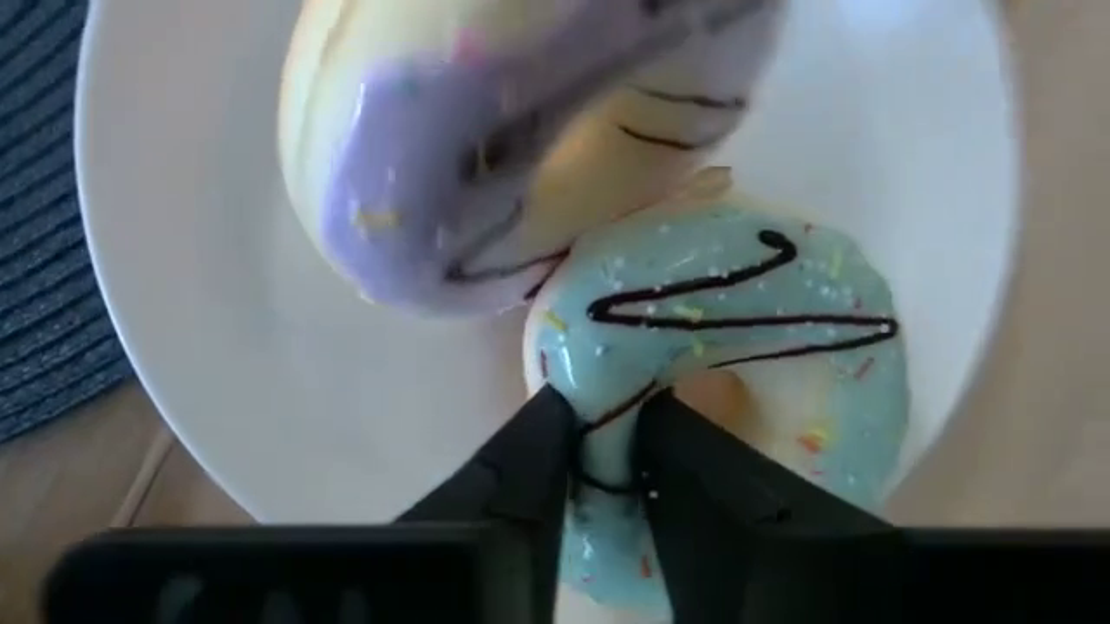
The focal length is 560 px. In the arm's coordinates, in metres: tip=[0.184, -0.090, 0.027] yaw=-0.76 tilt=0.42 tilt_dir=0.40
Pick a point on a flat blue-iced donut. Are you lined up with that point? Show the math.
Flat blue-iced donut: at (763, 363)
Where the gripper would land: (611, 416)
Offset right in the picture ~ 0.024 m
Offset up in the picture ~ 0.011 m
Picture right, in the arm's axes = (cos(yaw), sin(yaw)) = (cos(-0.76), sin(-0.76)) = (0.725, -0.689)
Picture up, in the arm's axes = (-sin(yaw), cos(yaw)) = (0.689, 0.725)
Move = offset right * picture right + offset up * picture up = 0.024 * (0.725, -0.689) + 0.011 * (0.689, 0.725) = (0.025, -0.009) m
New position = tip + move = (0.184, -0.090) + (0.025, -0.009) = (0.209, -0.099) m
Length of the move = sqrt(0.025**2 + (-0.009)**2) = 0.027 m
Lined up (within 0.02 m)? 0.027 >= 0.02, so no
